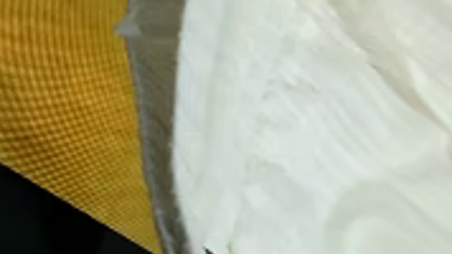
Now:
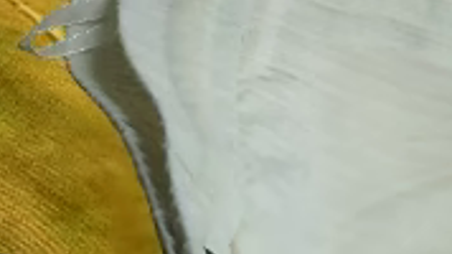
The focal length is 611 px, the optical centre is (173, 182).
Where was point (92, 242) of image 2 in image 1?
[92, 172]
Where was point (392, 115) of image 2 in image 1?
[380, 119]
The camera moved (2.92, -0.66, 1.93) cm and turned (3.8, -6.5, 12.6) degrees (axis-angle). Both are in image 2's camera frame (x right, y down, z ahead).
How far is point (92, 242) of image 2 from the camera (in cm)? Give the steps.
Match in image 1: (92, 172)
Lens distortion: small
With the camera's turn undone = (92, 172) rotated by (-3.8, 6.5, -12.6) degrees = (165, 222)
Parallax in x = 165 - 92 = 73 px
Pixels from centre = 165 - 173 = -8 px
Depth = (focal length * move right - pixels from centre * move ahead) / parallax = (611 * 2.92 - (-8) * 1.93) / 73 = (1784.12 - (-15.44)) / 73 = 1799.56 / 73 = 24.7 cm
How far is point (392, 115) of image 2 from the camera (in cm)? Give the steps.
Match in image 1: (380, 119)
Lens distortion: small
With the camera's turn undone = (380, 119) rotated by (-3.8, 6.5, -12.6) degrees = (443, 105)
Parallax in x = 443 - 392 = 51 px
Pixels from centre = 443 - 173 = 270 px
Depth = (focal length * move right - pixels from centre * move ahead) / parallax = (611 * 2.92 - 270 * 1.93) / 51 = (1784.12 - 521.1) / 51 = 1263.02 / 51 = 24.8 cm
